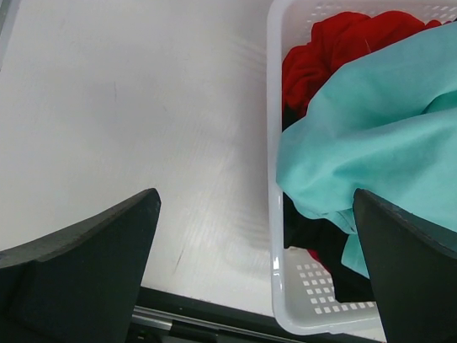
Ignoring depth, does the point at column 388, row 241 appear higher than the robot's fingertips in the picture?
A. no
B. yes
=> A
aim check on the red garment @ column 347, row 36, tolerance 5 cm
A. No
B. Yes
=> A
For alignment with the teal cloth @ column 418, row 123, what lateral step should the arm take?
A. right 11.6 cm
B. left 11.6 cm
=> A
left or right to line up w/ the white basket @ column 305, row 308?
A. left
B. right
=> B
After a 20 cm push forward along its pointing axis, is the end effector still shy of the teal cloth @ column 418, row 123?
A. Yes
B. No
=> B
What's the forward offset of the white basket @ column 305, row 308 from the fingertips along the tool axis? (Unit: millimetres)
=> 15 mm
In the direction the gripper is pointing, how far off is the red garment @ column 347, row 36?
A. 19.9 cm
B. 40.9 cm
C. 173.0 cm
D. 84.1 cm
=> A
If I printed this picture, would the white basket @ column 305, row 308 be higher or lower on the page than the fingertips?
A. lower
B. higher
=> A
